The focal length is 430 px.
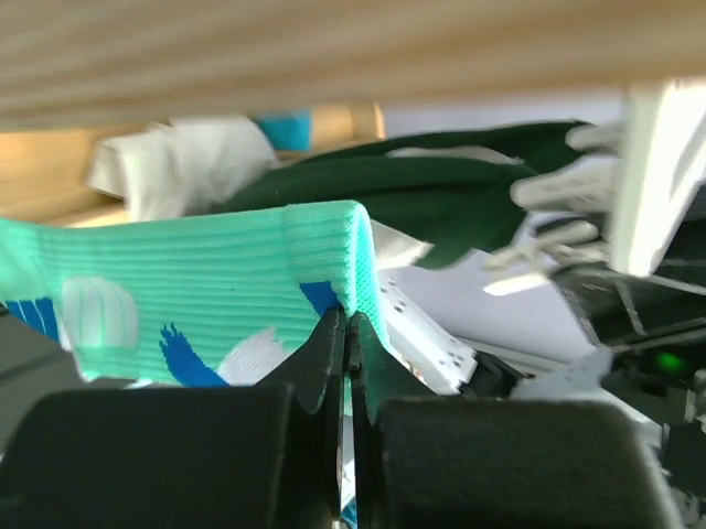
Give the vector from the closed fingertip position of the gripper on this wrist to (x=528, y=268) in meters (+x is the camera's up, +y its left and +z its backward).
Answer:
(0.019, -0.084, -0.053)

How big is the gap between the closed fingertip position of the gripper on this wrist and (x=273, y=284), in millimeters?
35

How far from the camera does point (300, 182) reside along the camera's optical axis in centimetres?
35.4

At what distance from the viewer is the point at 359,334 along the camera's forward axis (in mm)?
116

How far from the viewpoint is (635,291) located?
21.3cm

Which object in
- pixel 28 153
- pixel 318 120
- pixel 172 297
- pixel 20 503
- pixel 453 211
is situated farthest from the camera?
pixel 318 120

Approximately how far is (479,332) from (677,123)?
0.700 m

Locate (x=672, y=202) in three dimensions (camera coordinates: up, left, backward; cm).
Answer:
(2.5, -11.8, -15.9)

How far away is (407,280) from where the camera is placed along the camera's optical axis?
2.843 feet

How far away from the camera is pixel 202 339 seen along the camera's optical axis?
182 millimetres

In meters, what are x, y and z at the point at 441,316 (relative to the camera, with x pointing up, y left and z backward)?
(-0.095, -0.171, -0.844)

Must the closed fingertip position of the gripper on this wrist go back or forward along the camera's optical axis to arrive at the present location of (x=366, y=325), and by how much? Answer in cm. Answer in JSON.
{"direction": "back", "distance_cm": 2.5}

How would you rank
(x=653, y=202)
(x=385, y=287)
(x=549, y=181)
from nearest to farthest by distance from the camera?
(x=653, y=202), (x=549, y=181), (x=385, y=287)

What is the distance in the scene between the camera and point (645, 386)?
0.333m

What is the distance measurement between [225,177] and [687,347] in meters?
0.428

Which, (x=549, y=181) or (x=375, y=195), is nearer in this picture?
(x=549, y=181)

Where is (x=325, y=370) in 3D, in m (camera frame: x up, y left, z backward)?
(-0.021, 0.006, -0.090)

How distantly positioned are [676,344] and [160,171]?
457mm

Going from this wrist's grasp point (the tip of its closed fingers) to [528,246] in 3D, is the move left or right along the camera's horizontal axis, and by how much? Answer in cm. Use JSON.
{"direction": "right", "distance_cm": 8.5}

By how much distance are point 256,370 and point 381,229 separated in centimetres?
14.7

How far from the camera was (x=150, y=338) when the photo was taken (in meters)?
0.195

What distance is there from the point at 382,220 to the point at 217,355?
0.150 m

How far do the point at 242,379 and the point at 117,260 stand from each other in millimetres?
82

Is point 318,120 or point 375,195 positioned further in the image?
point 318,120

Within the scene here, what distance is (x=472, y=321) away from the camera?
0.805 metres

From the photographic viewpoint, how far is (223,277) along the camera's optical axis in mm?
172

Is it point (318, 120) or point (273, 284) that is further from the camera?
point (318, 120)
